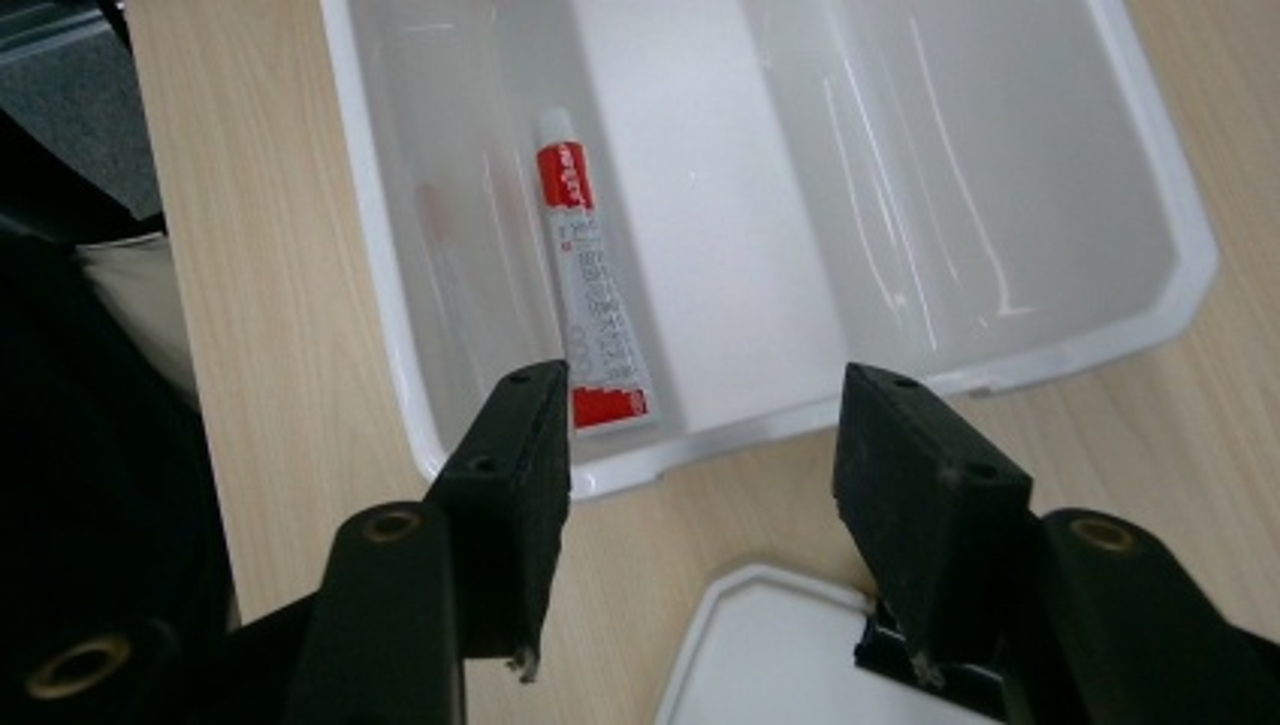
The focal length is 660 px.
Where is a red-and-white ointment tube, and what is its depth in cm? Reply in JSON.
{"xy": [611, 394], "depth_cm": 26.1}
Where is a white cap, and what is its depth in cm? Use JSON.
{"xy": [553, 119], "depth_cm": 27.4}
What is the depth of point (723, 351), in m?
0.272
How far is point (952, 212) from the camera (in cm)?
27.0
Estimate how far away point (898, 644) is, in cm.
22.2
